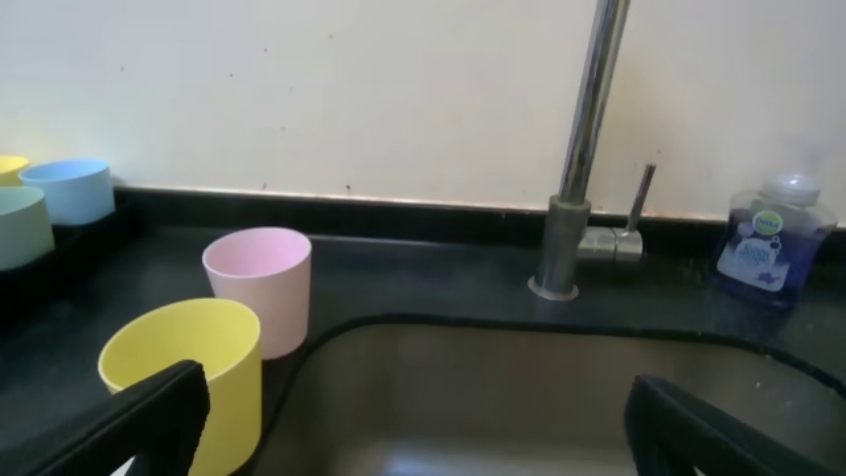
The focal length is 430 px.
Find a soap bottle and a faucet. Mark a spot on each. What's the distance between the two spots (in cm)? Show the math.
Soap bottle: pixel (780, 224), depth ~ 38.0 cm
Faucet: pixel (574, 239), depth ~ 37.9 cm
Offset in the image plane ~ 18.5 cm
Depth offset = 38.0 - 37.9 = 0.1 cm
Total distance = sqrt(offset in the image plane**2 + depth offset**2) = sqrt(18.5**2 + 0.1**2) = 18.5 cm
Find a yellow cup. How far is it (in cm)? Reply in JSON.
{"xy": [204, 331], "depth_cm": 25.2}
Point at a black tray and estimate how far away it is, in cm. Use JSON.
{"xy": [45, 279], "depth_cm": 37.1}
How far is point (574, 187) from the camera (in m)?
0.370
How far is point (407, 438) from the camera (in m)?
0.352
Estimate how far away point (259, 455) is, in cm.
24.9
